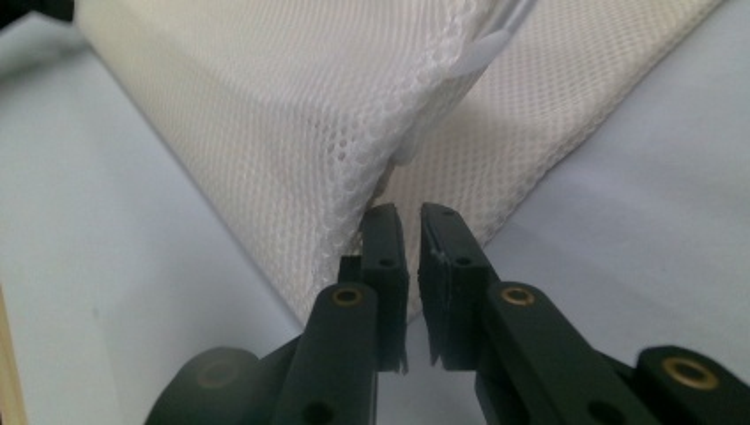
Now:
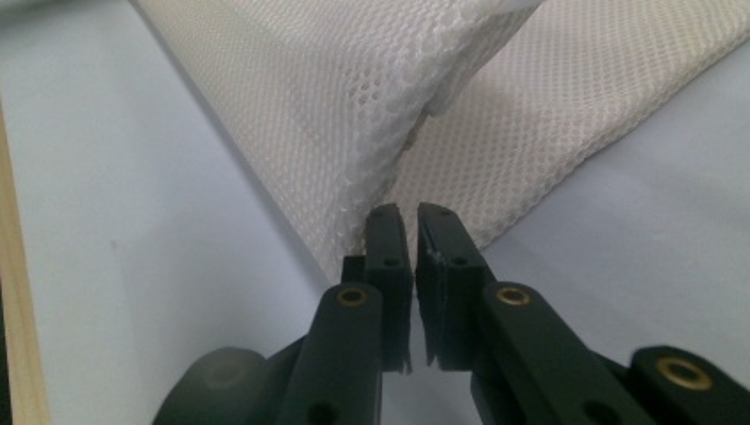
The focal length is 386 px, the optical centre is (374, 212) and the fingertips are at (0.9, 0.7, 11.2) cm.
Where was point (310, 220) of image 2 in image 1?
[292, 270]
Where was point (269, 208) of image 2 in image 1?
[250, 261]
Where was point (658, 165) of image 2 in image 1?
[620, 166]
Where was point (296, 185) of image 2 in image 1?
[276, 236]
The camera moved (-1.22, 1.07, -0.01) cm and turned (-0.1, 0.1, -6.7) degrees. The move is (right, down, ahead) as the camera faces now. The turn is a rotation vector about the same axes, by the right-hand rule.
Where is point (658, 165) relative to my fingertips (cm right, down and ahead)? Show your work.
In image 1: (620, 166)
Lens distortion: small
With the camera's turn undone = (620, 166) rotated by (0.1, -0.1, 6.7) degrees = (623, 194)
Shift in x = 623 − 658 = -35 px
Pixels from centre = 623 − 374 = 249 px
Depth = (focal length × move right − pixels from centre × move ahead) / shift = (386 × (-1.22) − 249 × (-0.01)) / (-35) = (-470.92 − (-2.49)) / (-35) = -468.43 / (-35) = 13.4 cm
Right of the camera = (x − centre x) × depth / focal length = (658 − 374) × 13.4 / 386 = 9.9 cm
Down from the camera = (y − centre y) × depth / focal length = (165 − 212) × 13.4 / 386 = -1.6 cm
Offset = (right, down, depth) − fingertips = (9.9, -1.6, 13.4) − (0.9, 0.7, 11.2) = (9.0, -2.3, 2.2) cm
Between the fingers? no
